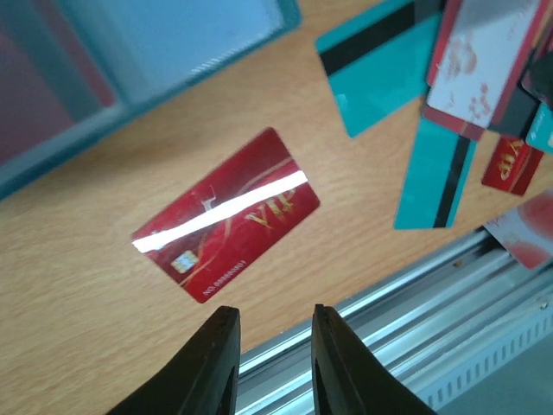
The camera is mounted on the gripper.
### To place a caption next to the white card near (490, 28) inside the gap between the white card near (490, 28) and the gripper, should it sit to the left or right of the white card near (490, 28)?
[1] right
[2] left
2

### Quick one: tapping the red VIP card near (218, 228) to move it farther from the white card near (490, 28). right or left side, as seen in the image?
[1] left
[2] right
2

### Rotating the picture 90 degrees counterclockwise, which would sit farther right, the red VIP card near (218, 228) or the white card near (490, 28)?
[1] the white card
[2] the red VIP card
2

